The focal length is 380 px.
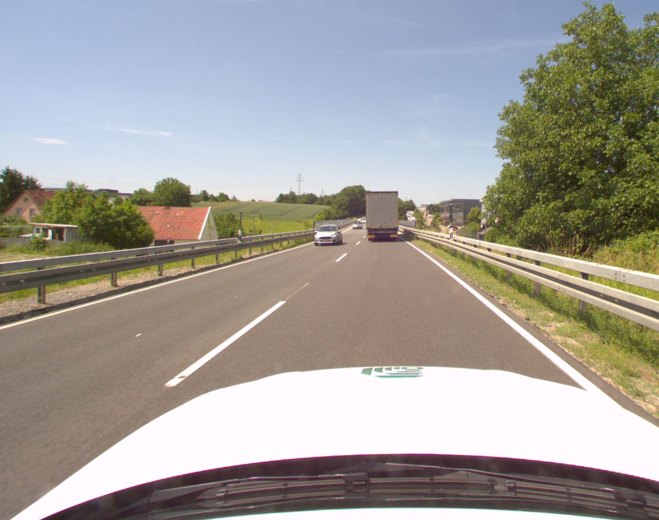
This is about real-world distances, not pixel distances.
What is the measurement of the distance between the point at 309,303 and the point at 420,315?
231 cm

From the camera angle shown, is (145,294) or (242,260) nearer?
(145,294)

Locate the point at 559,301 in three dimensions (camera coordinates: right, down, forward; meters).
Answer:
(4.18, 0.77, 6.49)

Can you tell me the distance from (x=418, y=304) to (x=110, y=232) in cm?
3636

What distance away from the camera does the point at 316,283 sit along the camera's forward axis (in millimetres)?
10143

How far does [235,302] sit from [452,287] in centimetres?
476

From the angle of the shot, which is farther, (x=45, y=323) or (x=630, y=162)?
(x=630, y=162)

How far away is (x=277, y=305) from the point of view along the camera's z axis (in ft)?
24.9

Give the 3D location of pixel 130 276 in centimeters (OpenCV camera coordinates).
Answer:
(-619, 46, 1344)

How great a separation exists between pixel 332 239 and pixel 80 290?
1875cm

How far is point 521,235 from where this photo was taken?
20.2 metres

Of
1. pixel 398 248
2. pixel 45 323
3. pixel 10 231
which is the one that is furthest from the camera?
pixel 10 231

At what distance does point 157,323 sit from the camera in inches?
263

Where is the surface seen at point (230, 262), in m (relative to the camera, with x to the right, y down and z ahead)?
(-3.93, 0.05, 16.67)

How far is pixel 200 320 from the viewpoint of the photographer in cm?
670

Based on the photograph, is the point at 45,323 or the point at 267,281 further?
the point at 267,281

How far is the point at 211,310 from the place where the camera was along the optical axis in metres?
7.54

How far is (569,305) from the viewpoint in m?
6.04

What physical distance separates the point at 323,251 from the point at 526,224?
10.6m

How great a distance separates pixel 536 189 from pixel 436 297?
14.1 meters

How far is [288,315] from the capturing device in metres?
6.68

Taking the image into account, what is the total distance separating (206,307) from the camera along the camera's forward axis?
306 inches

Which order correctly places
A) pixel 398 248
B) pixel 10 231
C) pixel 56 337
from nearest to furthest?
pixel 56 337 → pixel 398 248 → pixel 10 231
